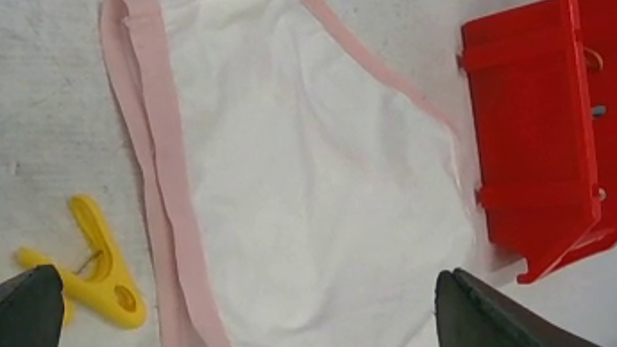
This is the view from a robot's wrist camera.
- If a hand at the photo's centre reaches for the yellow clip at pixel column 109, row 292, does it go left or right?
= left
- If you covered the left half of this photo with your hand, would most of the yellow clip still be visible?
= no
